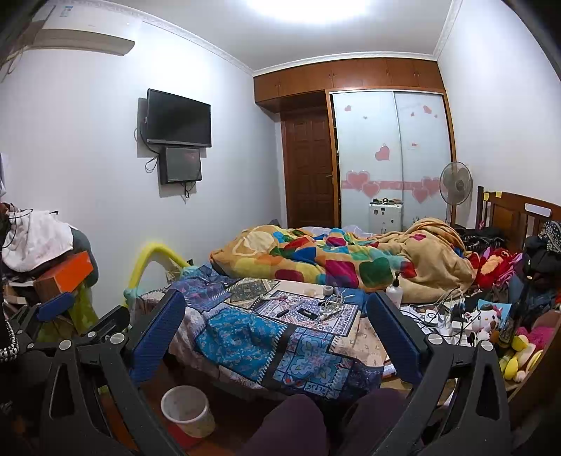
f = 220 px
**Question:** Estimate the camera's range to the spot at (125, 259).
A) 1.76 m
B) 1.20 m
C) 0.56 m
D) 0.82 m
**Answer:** B)

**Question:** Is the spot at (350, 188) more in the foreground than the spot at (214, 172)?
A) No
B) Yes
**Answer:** A)

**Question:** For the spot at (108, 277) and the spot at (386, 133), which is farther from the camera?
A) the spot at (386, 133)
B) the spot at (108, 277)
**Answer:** A)

